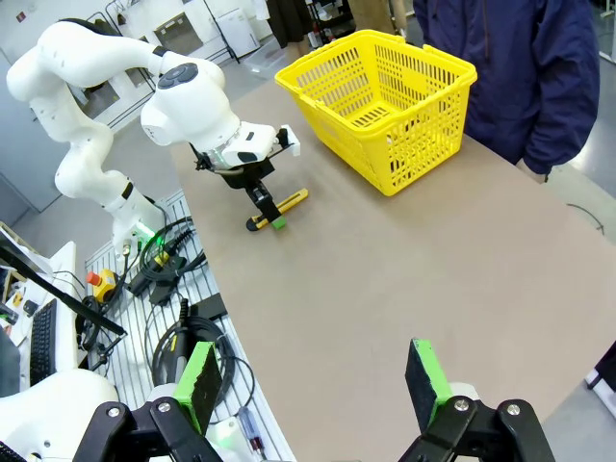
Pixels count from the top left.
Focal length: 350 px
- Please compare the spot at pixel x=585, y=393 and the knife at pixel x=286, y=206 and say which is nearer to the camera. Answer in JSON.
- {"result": "knife at pixel x=286, y=206"}
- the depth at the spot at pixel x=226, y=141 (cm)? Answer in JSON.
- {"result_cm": 53.2}
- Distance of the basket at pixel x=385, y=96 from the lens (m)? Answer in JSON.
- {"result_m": 0.782}
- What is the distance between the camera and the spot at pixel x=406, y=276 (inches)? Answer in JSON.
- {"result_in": 21.0}
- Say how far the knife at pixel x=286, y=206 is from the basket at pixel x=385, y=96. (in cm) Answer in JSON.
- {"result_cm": 37.1}
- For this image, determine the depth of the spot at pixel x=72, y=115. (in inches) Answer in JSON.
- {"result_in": 27.7}
